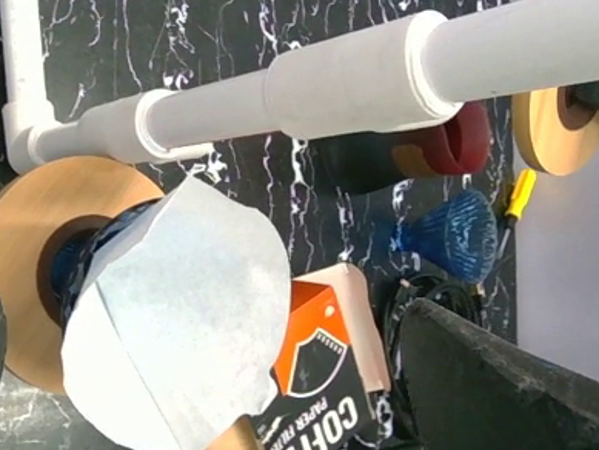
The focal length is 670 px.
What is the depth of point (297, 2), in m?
0.632
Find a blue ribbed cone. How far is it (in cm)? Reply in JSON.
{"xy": [451, 236], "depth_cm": 65.2}
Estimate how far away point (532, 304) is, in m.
0.876
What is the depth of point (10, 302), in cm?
30.8
